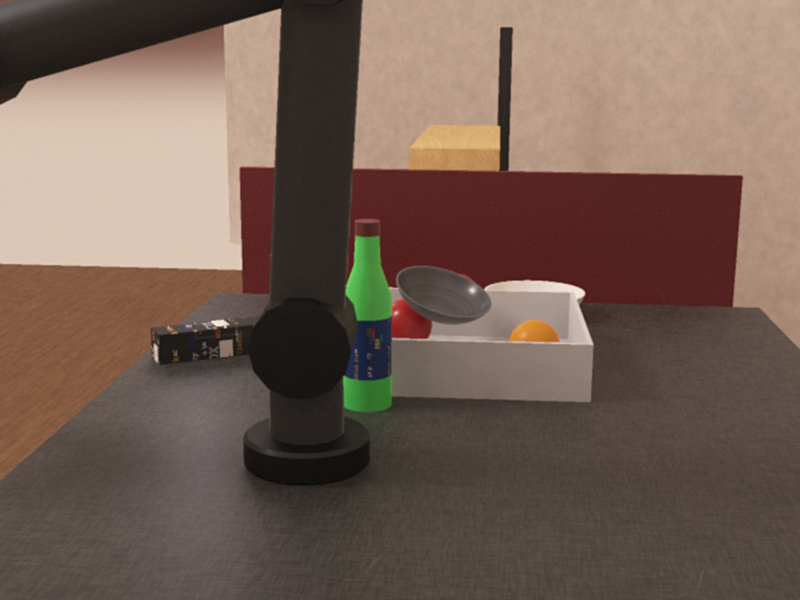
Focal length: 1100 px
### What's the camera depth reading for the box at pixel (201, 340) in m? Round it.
1.6 m

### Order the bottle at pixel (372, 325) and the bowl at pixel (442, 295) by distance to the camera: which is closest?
the bottle

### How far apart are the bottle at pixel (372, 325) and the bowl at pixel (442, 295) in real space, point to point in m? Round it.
0.3 m

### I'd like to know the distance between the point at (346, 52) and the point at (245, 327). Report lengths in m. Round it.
0.6 m

